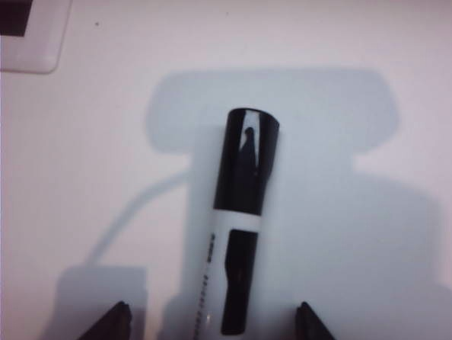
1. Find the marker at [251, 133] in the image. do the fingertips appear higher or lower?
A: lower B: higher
A
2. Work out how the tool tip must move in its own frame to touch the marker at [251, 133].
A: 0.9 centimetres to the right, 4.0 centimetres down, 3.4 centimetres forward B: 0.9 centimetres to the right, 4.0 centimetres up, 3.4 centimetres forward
B
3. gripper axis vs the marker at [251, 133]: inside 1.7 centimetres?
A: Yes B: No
B
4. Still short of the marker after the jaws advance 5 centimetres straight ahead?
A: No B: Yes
A
